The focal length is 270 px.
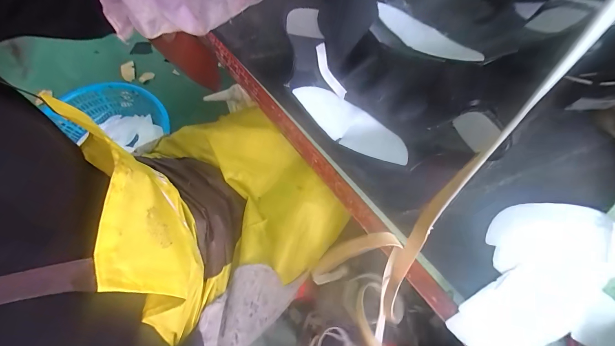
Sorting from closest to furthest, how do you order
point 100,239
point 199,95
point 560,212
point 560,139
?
point 100,239 < point 560,212 < point 560,139 < point 199,95

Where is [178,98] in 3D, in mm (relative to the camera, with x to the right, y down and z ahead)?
(-661, -379, 1364)

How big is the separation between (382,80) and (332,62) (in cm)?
7.5

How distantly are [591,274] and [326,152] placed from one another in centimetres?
32.6

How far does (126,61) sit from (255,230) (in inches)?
53.25

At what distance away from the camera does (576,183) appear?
330mm

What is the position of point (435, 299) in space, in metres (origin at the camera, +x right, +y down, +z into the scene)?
(0.155, 0.153, 0.322)

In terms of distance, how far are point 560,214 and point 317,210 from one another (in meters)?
0.29

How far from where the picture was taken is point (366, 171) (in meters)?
0.33

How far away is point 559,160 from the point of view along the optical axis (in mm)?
342

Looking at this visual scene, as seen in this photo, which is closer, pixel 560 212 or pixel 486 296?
pixel 486 296

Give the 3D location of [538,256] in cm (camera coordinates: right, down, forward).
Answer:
(25.6, 9.2, 29.6)

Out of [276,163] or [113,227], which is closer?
[113,227]

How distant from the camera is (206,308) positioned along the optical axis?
33.7cm

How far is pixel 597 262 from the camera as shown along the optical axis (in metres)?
0.30

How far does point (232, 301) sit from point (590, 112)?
55.6cm

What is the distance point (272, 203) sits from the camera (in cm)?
41.1

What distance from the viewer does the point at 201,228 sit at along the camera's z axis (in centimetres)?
34.8

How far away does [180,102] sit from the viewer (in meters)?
1.37

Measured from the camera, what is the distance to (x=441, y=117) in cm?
33.0

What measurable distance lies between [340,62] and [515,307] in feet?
1.16

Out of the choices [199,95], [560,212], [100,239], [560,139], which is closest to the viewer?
[100,239]

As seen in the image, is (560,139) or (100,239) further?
(560,139)
